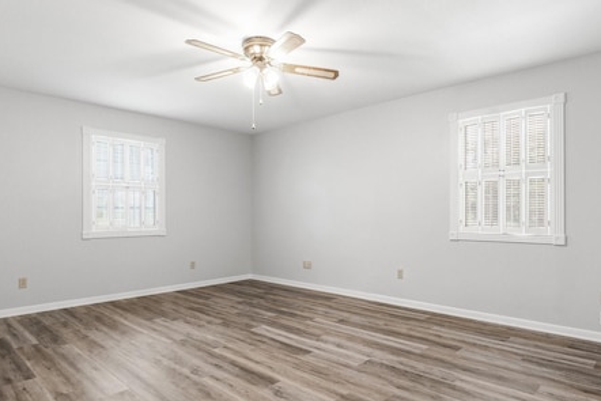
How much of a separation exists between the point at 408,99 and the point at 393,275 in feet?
7.37

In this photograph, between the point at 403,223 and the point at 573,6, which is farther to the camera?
the point at 403,223

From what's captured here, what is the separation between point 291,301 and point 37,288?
3085mm

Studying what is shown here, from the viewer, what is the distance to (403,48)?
11.3 feet

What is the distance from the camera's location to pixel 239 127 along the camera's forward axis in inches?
259

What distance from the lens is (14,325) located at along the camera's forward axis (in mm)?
4194

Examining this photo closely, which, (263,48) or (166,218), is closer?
(263,48)

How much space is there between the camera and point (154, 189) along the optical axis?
5968 millimetres

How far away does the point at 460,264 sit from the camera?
14.4 ft

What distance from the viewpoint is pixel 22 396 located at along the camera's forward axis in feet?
8.45

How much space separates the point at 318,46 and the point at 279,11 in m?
0.68

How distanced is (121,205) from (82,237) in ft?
2.19

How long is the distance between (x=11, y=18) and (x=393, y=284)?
4606 millimetres

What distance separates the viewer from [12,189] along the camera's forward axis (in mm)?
4678

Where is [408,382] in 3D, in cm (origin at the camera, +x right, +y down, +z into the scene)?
(76, 127, 269)

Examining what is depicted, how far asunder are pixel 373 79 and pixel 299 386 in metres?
3.17

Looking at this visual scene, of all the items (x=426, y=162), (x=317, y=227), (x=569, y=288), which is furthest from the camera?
(x=317, y=227)

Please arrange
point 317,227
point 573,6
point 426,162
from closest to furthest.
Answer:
point 573,6, point 426,162, point 317,227

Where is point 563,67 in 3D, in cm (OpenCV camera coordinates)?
(253, -128, 368)

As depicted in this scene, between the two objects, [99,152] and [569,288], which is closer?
[569,288]

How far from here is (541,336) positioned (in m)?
3.60

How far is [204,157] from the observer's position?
6.56 metres

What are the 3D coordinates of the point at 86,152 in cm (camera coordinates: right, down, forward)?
(-280, -63, 525)
